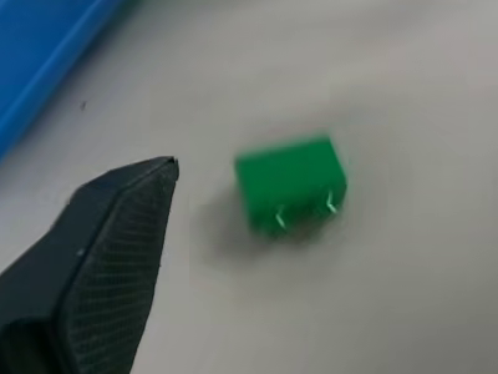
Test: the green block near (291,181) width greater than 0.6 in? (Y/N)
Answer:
Y
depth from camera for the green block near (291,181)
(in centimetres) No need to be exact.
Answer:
I'd estimate 15 cm.
